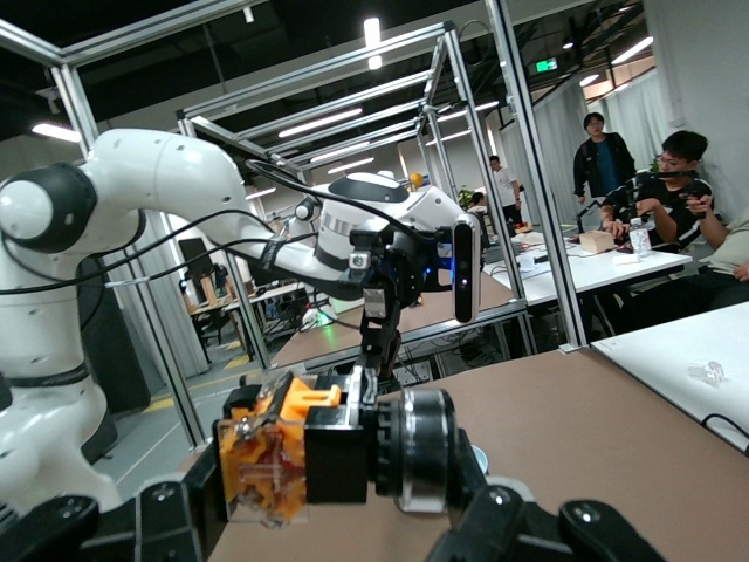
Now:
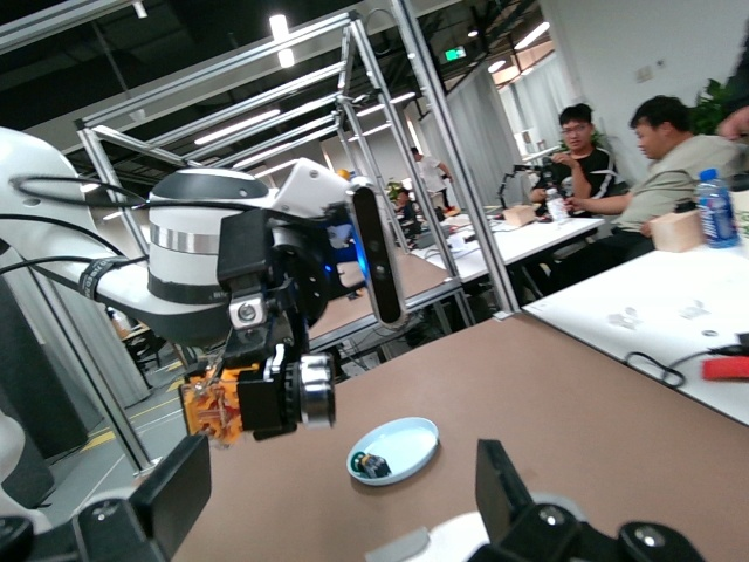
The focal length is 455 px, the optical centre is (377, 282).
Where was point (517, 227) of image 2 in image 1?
[593, 254]
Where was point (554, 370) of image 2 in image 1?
[620, 418]
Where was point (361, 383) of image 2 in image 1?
hidden
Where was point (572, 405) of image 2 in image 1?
[638, 460]
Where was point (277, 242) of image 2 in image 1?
moved
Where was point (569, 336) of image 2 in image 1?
[640, 383]
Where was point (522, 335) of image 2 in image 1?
[588, 373]
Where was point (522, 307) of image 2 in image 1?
[591, 342]
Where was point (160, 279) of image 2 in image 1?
moved
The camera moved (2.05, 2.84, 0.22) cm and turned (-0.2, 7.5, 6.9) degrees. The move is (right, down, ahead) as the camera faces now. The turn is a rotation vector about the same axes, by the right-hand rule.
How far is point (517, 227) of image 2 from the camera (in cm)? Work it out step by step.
Match in image 1: (593, 254)
Lens distortion: small
Without the rotation = (593, 254) rotated by (0.2, -7.5, -6.9) degrees = (519, 233)
Disparity in y = 233 − 227 = 6 px, too small to triangulate
Estimated depth ≈ 261.6 cm
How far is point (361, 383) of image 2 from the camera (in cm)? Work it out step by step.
Match in image 1: hidden, so can't triangulate
Estimated depth ≈ 128.9 cm
